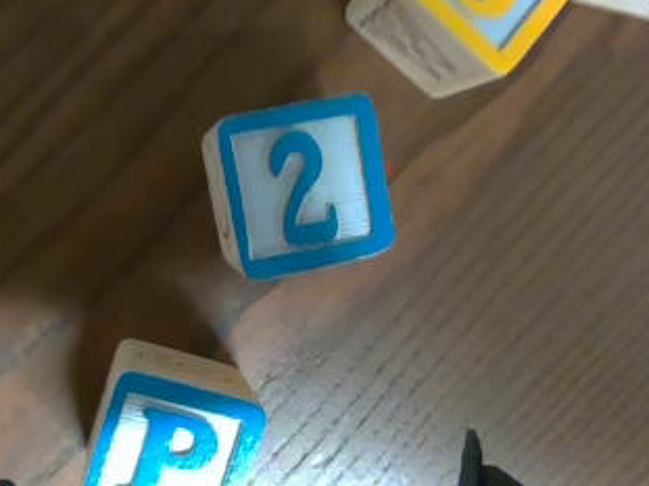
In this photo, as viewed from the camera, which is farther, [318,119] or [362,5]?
[362,5]

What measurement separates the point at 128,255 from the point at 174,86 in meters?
0.038

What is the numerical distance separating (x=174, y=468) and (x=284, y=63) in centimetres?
8.9

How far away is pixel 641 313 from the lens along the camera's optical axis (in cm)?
18.1

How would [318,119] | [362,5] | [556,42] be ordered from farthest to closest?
[556,42]
[362,5]
[318,119]

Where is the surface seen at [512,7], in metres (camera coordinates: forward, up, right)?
(0.133, 0.043, 0.034)

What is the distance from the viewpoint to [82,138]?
0.463 feet

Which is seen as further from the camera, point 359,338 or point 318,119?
point 359,338

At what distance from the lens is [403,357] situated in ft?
0.539

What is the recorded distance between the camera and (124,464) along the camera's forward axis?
0.117 m

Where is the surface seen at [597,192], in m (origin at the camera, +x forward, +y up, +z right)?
(0.176, 0.012, 0.065)

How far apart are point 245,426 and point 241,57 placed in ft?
0.261

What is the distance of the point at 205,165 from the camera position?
146 millimetres

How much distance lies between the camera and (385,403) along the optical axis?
0.163 meters

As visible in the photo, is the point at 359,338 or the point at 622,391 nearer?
the point at 359,338

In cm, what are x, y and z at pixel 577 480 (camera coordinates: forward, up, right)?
(17.9, -6.1, 6.4)

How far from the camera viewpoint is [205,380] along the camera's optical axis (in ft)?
0.420

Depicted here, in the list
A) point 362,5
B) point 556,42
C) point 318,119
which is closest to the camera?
point 318,119

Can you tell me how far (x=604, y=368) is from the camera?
179 mm

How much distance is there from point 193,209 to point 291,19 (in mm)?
47

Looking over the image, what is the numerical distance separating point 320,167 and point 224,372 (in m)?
0.049

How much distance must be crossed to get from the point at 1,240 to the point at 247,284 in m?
0.054

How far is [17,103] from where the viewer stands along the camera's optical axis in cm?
13.7
